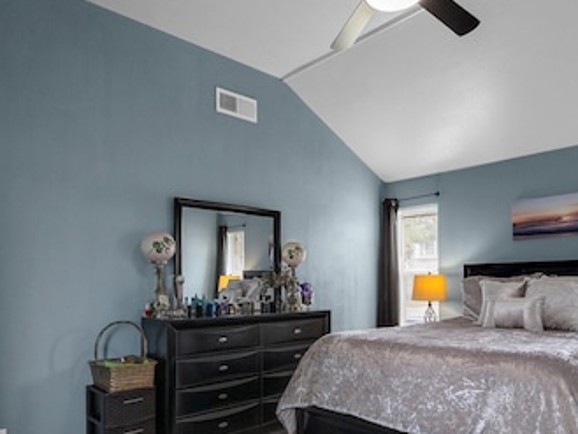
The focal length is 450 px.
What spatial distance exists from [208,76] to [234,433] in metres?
2.82

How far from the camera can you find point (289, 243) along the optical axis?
4.19 m

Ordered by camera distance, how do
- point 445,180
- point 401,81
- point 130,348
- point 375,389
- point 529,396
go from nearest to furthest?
point 529,396
point 375,389
point 130,348
point 401,81
point 445,180

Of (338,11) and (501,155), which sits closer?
(338,11)

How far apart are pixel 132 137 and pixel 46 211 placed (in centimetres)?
80

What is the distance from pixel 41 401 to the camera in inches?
111

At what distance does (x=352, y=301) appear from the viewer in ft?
15.8

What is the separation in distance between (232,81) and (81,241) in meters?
1.85

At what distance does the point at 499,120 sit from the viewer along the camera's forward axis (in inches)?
155

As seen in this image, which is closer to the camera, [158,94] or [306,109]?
[158,94]

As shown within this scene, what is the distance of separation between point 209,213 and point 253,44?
1.39 metres

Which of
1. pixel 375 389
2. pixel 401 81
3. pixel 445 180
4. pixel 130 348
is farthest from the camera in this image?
pixel 445 180

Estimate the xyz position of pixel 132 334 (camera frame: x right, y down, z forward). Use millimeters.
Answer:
(-1107, 865, 3248)

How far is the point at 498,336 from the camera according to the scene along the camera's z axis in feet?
8.53

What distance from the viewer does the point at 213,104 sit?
12.9 feet

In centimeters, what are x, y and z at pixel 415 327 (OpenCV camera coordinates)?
(94, 82, 313)

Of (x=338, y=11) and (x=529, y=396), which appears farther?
(x=338, y=11)

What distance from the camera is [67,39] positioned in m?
3.26

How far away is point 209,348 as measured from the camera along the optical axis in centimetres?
313

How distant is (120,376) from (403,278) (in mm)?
3351

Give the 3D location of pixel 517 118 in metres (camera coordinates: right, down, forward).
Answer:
(1.99, -0.83, 3.86)

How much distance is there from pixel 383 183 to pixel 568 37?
2.55 metres

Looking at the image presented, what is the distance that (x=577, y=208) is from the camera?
374 cm
